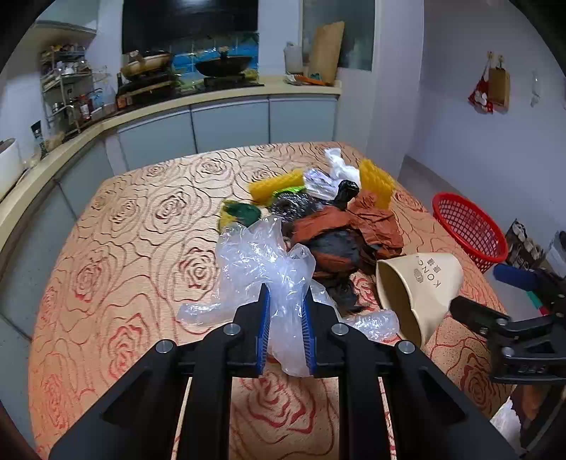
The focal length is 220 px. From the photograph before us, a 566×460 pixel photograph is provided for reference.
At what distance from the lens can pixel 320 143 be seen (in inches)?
20.18

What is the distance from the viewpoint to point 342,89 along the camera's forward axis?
2.987 feet

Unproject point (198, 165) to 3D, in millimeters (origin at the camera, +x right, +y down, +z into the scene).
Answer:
(-177, -147, 422)

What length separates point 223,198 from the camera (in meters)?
0.329

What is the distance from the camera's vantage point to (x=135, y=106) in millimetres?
783

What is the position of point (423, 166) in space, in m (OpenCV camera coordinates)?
(1.546, -0.753, 1.955)

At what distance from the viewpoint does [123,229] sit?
277 mm

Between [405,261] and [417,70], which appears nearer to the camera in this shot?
[405,261]

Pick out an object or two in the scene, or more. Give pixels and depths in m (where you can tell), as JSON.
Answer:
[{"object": "kitchen counter", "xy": [212, 94], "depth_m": 0.773}, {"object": "crumpled clear plastic bag", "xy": [262, 258]}, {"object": "steel scourer", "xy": [292, 207], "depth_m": 0.247}]

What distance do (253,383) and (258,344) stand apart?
11.2cm

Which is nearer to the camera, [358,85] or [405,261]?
[405,261]

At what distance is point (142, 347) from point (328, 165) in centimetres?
43.0

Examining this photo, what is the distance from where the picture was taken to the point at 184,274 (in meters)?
0.224

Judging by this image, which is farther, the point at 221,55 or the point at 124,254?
the point at 221,55

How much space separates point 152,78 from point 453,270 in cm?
122.8

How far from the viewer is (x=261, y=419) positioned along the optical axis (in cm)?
12.2

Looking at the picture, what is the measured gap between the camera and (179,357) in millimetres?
63

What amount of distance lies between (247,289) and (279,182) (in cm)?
18.9
